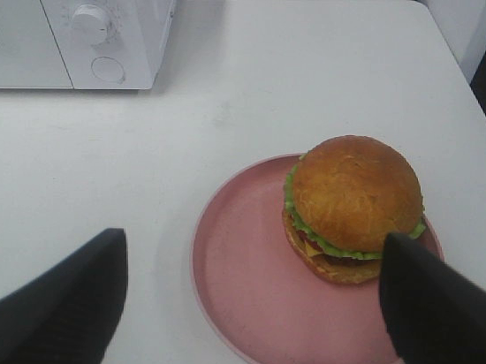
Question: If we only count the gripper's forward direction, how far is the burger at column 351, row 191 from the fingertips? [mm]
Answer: approximately 185 mm

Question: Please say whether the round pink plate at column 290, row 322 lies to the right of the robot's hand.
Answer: yep

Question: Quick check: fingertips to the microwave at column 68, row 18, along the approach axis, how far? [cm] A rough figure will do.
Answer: approximately 37 cm

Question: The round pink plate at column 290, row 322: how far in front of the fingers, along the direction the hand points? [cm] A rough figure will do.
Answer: approximately 17 cm

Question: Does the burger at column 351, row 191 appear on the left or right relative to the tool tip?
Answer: right

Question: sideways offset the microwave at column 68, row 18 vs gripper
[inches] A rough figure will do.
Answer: left: 7 in

